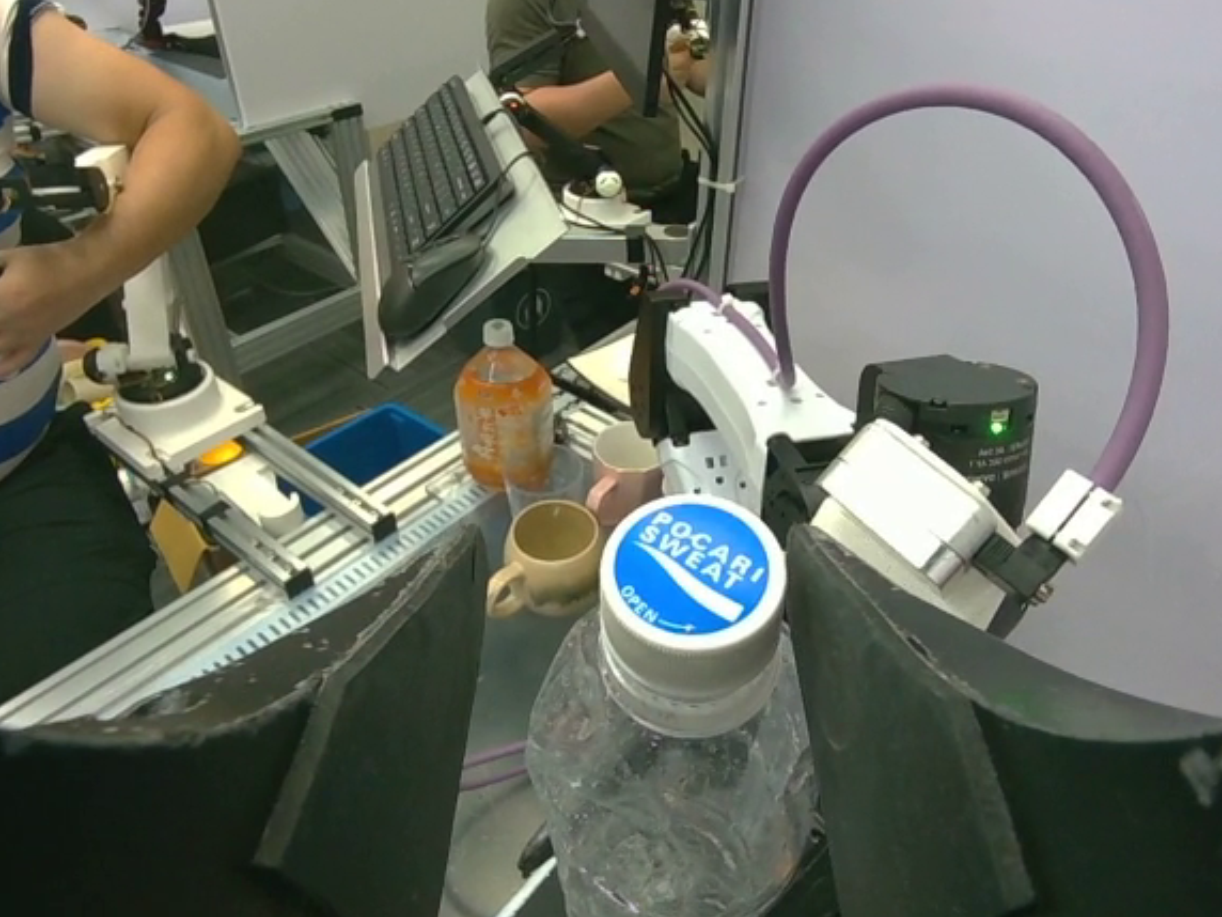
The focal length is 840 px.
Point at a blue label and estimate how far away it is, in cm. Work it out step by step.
Location: (688, 565)
Edges: (614, 568), (770, 568)
Size in pixels = 770 - 614 = 156 px
True size ≈ 2.4 cm
Depth = focal length · true size / size in pixels = 840 · 2.4 / 156 = 12.9 cm
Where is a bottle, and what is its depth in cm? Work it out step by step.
Location: (505, 392)
Edges: (456, 403), (552, 403)
Size in pixels = 552 - 456 = 96 px
True size ≈ 10.4 cm
Depth = focal length · true size / size in pixels = 840 · 10.4 / 96 = 91.0 cm
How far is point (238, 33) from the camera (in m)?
1.941
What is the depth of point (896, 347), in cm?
74.8
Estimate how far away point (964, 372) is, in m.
0.306
